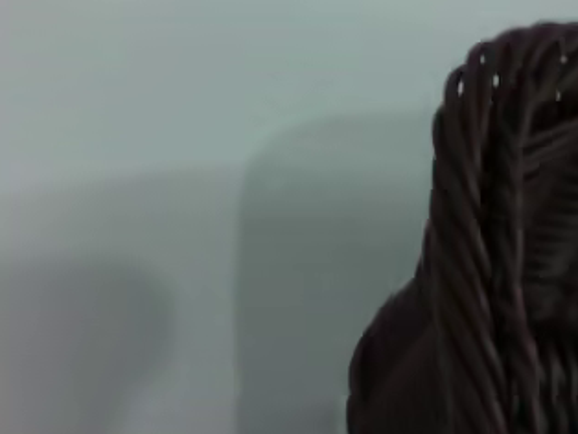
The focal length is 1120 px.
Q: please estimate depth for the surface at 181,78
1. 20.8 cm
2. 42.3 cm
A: 2
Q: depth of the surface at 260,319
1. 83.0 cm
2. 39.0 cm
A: 2
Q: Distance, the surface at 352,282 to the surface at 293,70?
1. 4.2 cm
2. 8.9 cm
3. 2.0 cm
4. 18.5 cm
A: 2
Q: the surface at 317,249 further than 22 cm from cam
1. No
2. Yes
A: 2
